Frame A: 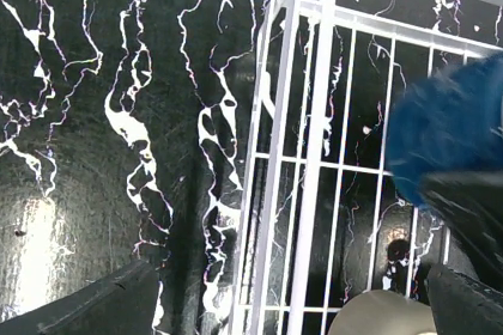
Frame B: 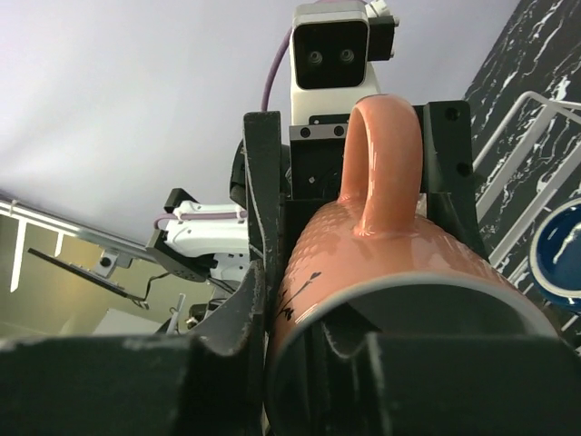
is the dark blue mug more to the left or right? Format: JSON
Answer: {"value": "right"}
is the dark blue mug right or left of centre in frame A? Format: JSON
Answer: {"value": "right"}
